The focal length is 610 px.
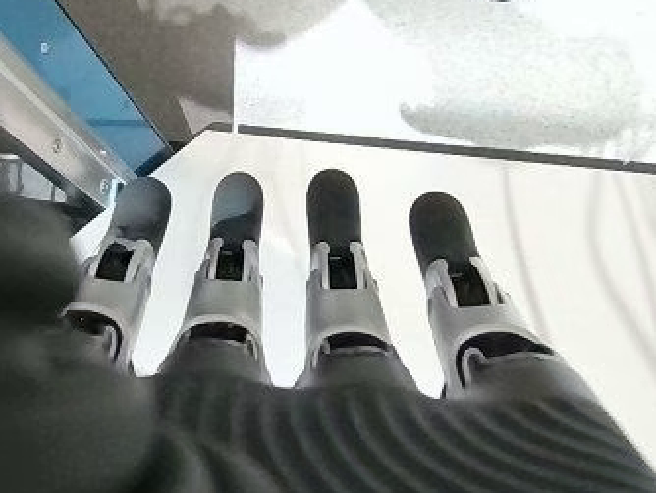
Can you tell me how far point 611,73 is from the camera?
1.829 feet

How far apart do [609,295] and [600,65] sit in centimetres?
26.5

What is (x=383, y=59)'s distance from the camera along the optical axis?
58.2cm

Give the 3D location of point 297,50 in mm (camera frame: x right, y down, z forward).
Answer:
(-29, -194, 590)

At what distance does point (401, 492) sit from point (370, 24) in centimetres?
55.3

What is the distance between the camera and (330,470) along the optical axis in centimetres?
6.9

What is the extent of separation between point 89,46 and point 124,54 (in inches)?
10.82

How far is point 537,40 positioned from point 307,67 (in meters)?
0.204

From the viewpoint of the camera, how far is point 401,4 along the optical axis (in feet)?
1.827

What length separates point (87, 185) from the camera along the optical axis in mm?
406

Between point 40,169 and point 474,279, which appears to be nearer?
point 474,279

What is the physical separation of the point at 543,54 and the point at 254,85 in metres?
0.267

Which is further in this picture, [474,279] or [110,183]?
[110,183]

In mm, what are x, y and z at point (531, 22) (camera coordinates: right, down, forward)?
(174, -196, 548)

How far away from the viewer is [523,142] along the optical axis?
605 mm

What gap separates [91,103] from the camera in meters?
0.381

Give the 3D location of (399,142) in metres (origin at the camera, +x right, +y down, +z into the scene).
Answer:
(0.072, -0.106, 0.626)

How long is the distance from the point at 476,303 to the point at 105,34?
1.992 feet

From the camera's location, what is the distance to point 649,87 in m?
0.559

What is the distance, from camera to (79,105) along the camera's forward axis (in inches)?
14.60
